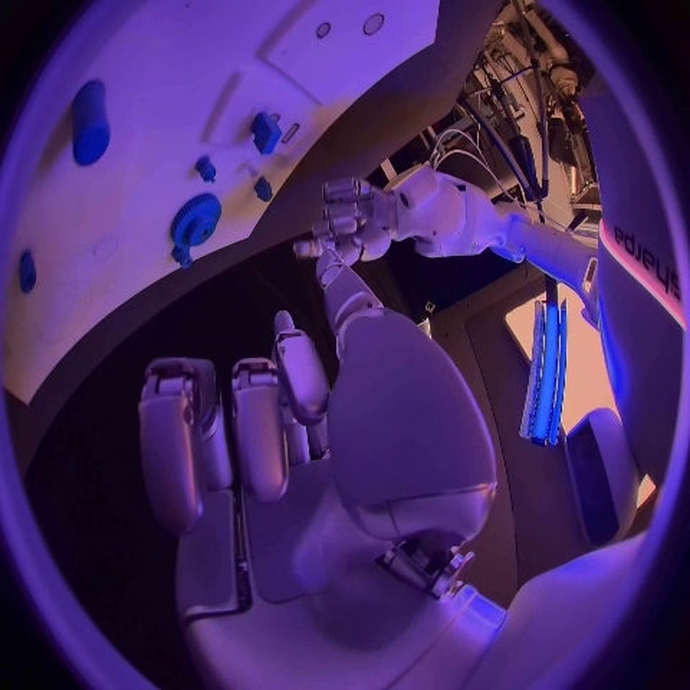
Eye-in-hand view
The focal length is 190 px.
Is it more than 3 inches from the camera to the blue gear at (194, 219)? yes
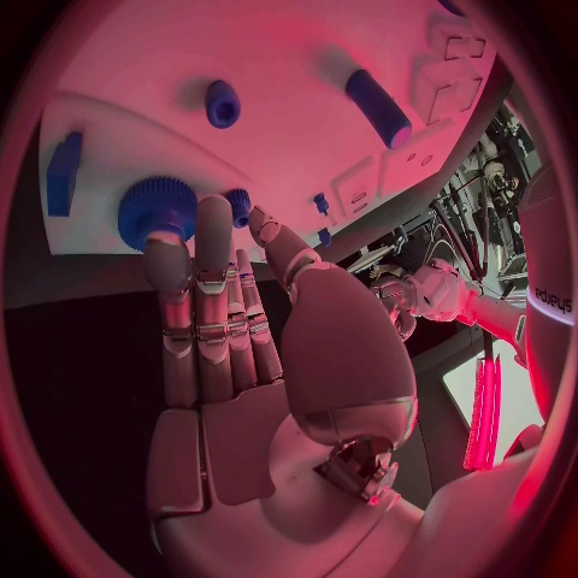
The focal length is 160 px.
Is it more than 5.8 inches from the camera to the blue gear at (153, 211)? no
